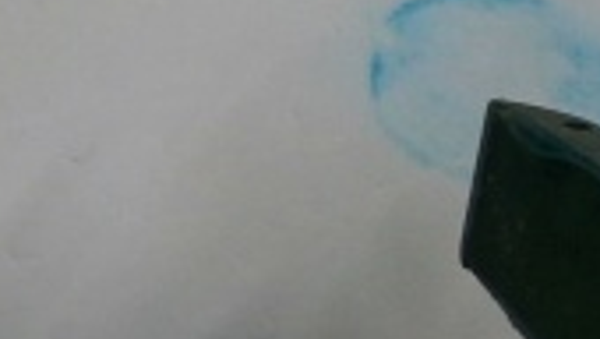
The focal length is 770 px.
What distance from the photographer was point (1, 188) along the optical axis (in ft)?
0.487

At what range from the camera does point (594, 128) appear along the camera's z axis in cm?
9.9

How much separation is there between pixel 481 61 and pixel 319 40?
1.25 inches

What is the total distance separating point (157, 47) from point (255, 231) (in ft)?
0.169

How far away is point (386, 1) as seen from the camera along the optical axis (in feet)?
0.555

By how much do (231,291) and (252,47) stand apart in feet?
0.184

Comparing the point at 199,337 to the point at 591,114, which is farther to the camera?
the point at 591,114

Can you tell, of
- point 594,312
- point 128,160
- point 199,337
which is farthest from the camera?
point 128,160

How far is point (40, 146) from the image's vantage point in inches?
6.05

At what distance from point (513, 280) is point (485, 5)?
82 millimetres

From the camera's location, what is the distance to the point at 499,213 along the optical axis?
103 mm

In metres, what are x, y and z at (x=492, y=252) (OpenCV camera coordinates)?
(0.024, 0.011, 0.104)

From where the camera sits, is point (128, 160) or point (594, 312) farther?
point (128, 160)

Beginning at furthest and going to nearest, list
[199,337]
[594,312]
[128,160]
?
[128,160] > [199,337] > [594,312]

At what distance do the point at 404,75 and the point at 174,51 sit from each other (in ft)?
0.158

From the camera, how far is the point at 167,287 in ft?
0.445

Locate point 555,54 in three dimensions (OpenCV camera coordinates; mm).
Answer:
(47, -22, 159)

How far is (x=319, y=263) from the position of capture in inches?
5.41

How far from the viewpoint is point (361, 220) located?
0.464ft

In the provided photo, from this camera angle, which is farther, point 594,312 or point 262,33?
point 262,33

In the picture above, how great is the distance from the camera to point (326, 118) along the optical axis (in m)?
0.154

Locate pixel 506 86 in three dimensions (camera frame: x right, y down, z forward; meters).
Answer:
(0.038, -0.015, 0.156)
